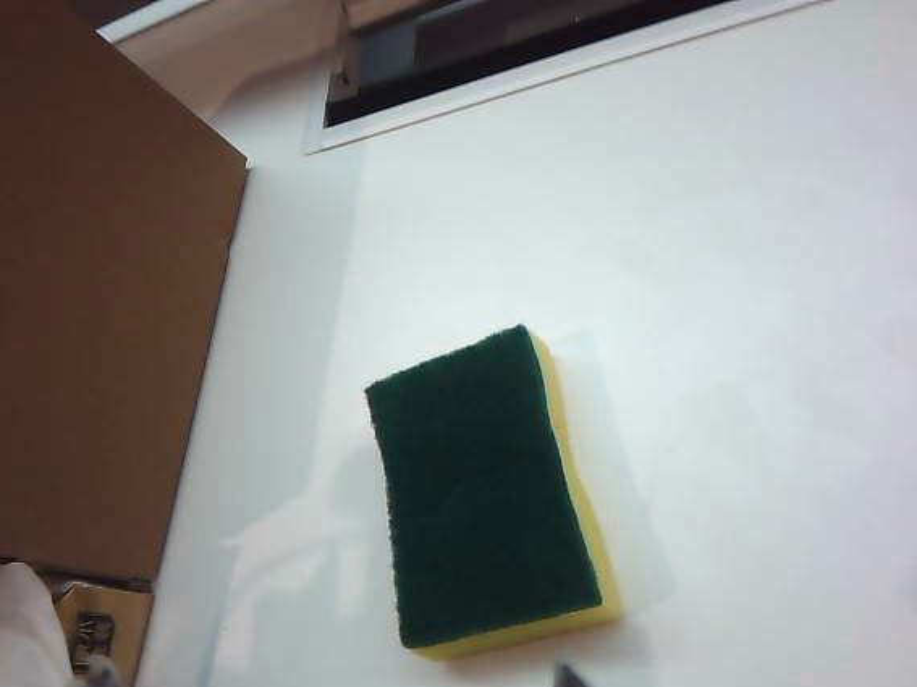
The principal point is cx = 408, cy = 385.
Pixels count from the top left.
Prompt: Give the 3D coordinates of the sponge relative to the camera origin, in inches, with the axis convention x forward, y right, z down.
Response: (9.5, 1.2, 2.3)

